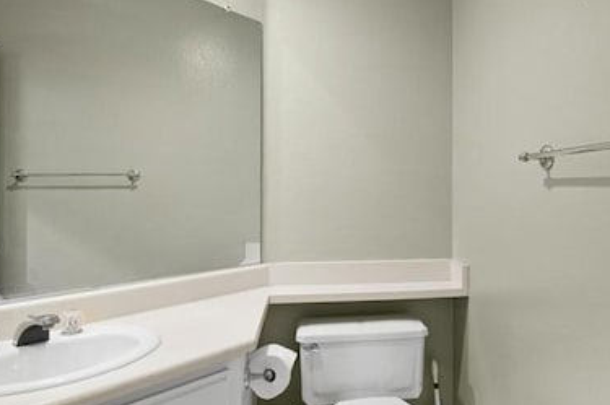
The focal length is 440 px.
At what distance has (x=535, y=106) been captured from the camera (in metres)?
1.23

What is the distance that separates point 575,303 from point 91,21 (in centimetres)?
173

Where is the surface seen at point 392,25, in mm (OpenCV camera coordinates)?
(420, -832, 1987)

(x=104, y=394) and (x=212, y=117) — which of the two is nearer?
(x=104, y=394)

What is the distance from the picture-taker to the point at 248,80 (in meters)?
1.94

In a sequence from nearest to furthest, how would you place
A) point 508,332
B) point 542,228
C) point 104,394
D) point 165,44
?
point 104,394
point 542,228
point 508,332
point 165,44

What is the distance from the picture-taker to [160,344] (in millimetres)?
1269

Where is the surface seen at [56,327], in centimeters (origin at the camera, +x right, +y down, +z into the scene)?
(-70, 36, 143)

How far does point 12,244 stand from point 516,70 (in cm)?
165

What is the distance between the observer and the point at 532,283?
1.25 metres

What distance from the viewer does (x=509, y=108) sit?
4.61 feet

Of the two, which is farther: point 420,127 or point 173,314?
point 420,127

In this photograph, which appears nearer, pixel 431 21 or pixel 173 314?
pixel 173 314

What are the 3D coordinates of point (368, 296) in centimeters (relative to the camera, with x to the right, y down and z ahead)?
(28, 40, 187)

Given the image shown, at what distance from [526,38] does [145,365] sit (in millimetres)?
1405

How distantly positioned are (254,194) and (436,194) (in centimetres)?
84

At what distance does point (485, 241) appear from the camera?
1.62m

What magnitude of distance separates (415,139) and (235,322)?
3.74 feet

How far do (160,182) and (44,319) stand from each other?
0.60m

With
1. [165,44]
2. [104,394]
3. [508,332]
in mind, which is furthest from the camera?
[165,44]

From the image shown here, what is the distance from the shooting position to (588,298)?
3.25 feet

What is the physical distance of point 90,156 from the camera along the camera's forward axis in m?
1.61

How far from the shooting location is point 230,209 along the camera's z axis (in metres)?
1.93
